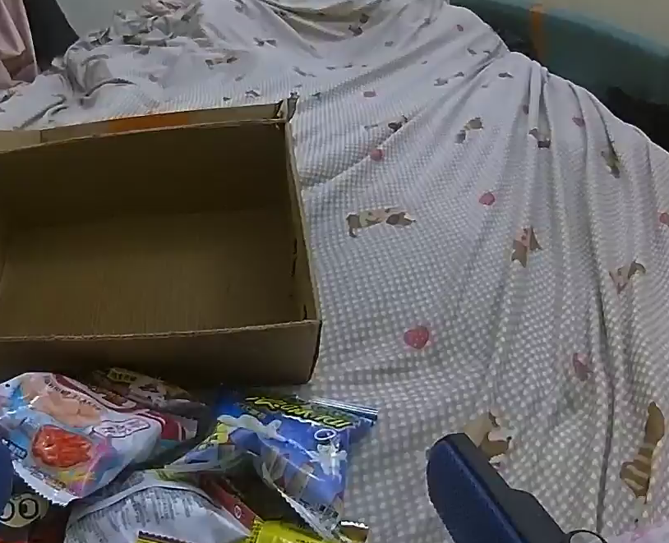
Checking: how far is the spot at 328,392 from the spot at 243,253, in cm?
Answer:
15.1 cm
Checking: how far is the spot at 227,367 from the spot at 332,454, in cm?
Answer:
9.5 cm
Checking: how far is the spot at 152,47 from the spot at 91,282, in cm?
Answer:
91.8 cm
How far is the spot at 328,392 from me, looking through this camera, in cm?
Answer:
34.5 cm
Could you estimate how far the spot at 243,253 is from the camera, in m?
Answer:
0.430 m
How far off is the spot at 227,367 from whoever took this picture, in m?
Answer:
0.313 m
